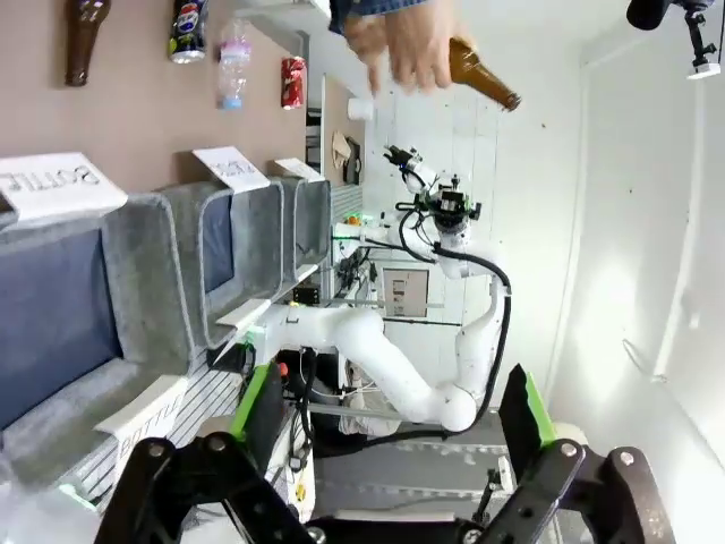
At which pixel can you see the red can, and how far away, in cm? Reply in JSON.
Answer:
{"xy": [295, 81], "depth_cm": 92.3}

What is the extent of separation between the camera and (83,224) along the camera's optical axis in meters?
0.387

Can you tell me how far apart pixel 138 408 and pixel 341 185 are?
80.23 inches

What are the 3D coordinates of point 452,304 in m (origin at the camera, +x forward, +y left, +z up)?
(3.816, -0.850, -0.248)

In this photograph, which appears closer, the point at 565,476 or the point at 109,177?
the point at 565,476

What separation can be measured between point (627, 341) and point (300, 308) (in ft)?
8.141

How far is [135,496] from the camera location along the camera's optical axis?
0.076 m

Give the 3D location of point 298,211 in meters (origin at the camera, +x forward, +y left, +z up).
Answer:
(1.092, 0.173, 0.180)

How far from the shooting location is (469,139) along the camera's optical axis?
3.343 m

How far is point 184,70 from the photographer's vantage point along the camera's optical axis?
0.543 meters

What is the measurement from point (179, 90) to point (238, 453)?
2.002 feet

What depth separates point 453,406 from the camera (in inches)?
38.61

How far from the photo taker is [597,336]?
2929mm

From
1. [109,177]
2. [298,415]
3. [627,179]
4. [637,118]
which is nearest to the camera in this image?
[109,177]

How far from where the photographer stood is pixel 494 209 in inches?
136.45

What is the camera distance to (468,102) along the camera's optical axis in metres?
3.248

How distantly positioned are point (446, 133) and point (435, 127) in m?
0.110

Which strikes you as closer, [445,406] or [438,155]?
[445,406]
